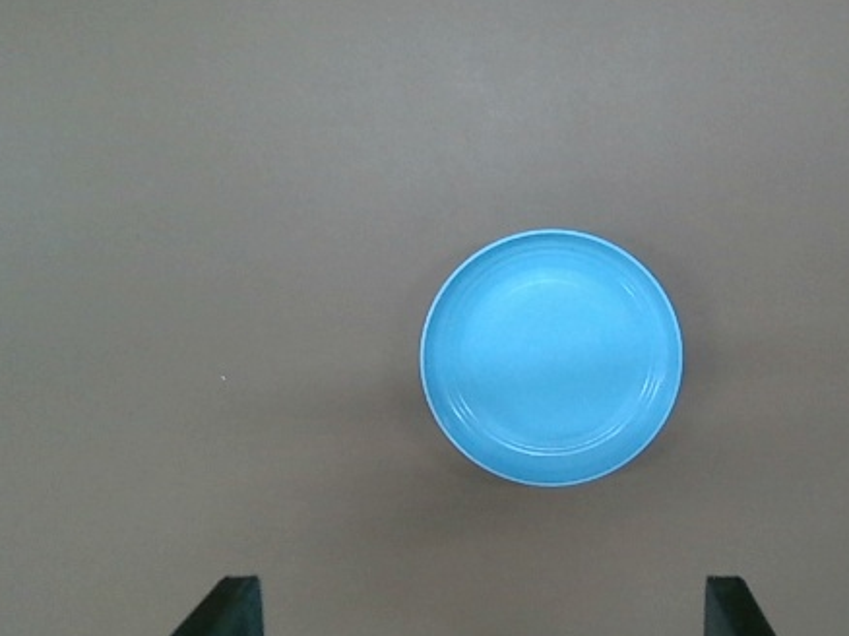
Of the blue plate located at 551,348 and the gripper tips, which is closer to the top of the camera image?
the blue plate located at 551,348
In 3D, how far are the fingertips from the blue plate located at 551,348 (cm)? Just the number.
41.9
